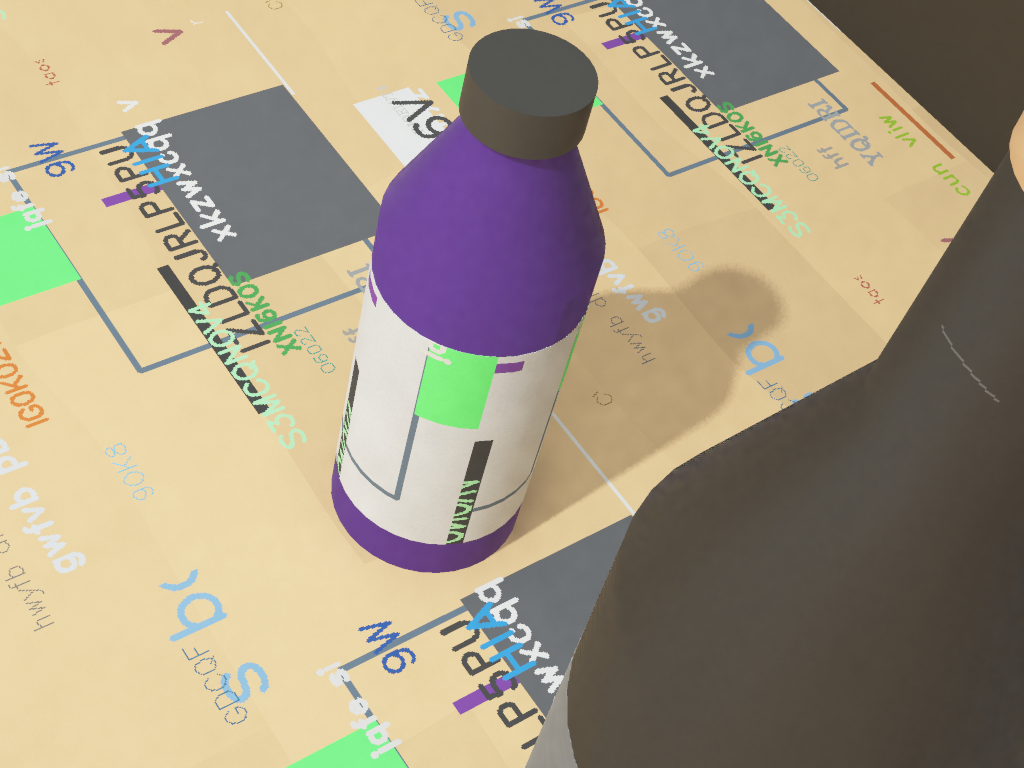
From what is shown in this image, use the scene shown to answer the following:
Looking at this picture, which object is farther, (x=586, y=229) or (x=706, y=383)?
(x=706, y=383)

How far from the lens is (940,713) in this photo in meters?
0.230

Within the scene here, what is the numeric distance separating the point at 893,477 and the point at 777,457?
0.023m

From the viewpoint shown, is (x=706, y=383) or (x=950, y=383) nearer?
(x=950, y=383)

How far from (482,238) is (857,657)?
18.1 cm

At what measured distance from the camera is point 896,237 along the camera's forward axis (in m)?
0.610

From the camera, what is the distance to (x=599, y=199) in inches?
23.33

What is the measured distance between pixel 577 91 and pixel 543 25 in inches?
11.40

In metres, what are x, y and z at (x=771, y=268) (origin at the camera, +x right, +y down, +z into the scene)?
(0.092, -0.041, 0.587)

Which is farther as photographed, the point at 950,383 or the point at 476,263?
the point at 476,263

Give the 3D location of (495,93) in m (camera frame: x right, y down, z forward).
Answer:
(-0.004, -0.064, 0.365)

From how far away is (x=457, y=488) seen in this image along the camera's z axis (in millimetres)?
447

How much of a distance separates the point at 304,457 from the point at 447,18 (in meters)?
0.222

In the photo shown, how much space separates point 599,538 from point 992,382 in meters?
0.303

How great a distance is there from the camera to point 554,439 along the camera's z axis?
519mm

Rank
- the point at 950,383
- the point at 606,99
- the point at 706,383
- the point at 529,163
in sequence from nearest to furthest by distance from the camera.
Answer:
1. the point at 950,383
2. the point at 529,163
3. the point at 706,383
4. the point at 606,99

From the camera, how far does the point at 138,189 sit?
55.3 cm

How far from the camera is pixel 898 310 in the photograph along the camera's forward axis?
1.921ft

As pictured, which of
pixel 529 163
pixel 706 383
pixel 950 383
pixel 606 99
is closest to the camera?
pixel 950 383

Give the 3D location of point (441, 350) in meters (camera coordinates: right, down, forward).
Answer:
(-0.017, -0.008, 0.405)

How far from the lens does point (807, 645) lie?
230 mm

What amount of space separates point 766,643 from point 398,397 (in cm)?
20.5

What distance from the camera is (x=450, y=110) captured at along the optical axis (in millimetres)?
608
